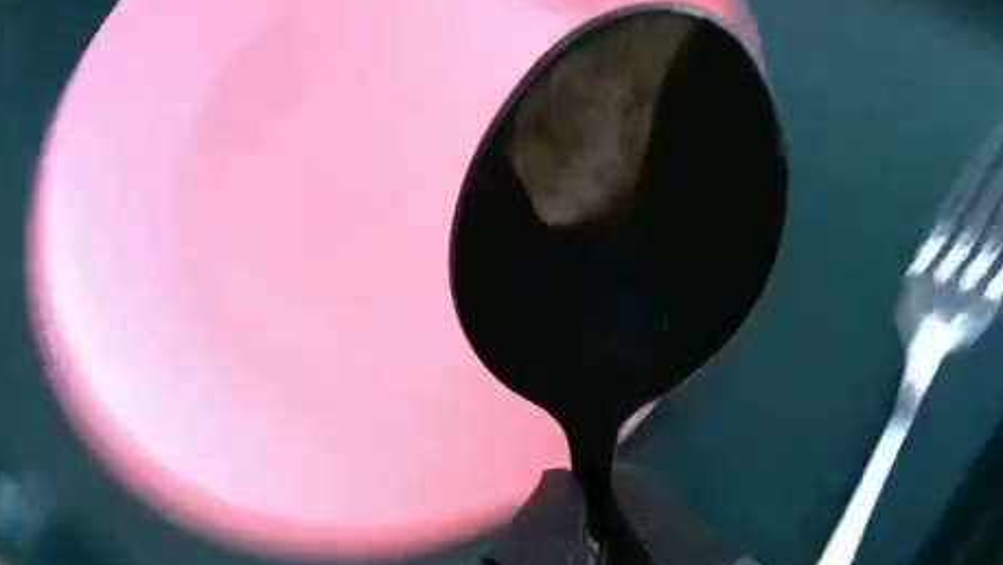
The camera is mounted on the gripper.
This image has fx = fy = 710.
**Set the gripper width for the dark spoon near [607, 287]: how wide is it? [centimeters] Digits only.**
4.3

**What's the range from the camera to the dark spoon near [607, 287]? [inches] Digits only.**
3.8

